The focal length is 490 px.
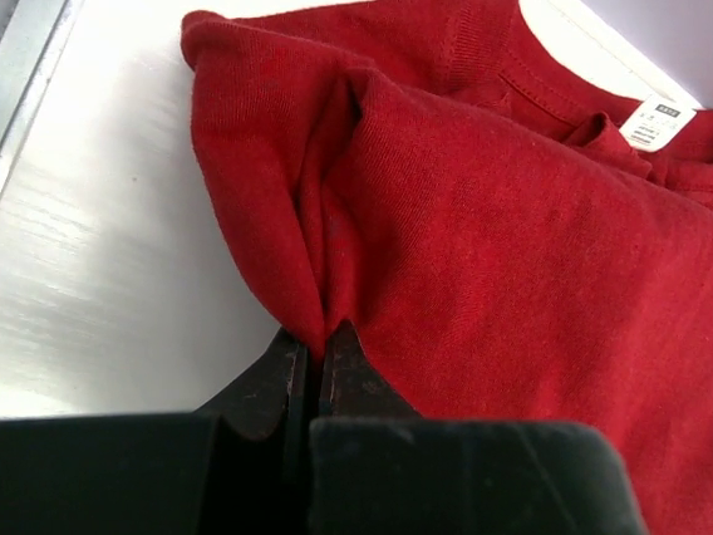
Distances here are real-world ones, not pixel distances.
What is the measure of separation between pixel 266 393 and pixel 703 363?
0.229m

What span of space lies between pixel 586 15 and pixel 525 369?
0.135m

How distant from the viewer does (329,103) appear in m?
0.133

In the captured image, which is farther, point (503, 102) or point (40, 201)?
point (503, 102)

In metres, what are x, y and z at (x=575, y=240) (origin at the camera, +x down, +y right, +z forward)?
(-0.009, 0.076, 0.172)

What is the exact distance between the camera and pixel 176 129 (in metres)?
0.136

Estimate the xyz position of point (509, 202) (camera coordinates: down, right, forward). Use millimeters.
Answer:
(-21, 48, 157)

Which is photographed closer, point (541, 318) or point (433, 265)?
point (433, 265)

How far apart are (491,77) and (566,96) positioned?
0.124 feet

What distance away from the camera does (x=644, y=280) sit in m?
0.191

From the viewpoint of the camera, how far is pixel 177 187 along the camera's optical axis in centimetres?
13.8

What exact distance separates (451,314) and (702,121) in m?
0.164

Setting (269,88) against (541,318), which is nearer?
(269,88)

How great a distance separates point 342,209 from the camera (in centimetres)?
14.0

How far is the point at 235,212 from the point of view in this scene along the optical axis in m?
0.120

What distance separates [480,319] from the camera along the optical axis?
0.161 m

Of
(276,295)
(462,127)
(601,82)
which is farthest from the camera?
(601,82)

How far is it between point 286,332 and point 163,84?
0.077 meters

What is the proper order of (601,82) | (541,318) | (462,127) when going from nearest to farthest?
(462,127), (541,318), (601,82)

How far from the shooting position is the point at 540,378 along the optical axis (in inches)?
7.03

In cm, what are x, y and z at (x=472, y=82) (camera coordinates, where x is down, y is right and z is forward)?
(-6.4, 4.0, 17.0)

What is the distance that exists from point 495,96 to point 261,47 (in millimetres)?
92

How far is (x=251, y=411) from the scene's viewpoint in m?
0.075
